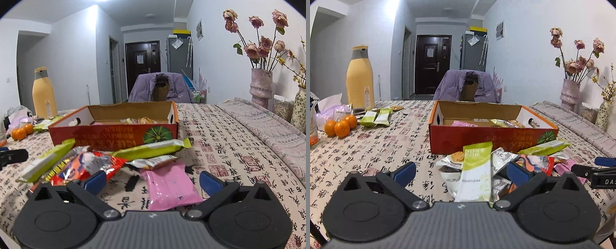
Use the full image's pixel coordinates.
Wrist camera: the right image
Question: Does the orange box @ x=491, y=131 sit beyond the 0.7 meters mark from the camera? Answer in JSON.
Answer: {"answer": false}

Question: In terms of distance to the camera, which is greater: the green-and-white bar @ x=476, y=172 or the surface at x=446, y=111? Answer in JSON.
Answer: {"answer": "surface at x=446, y=111"}

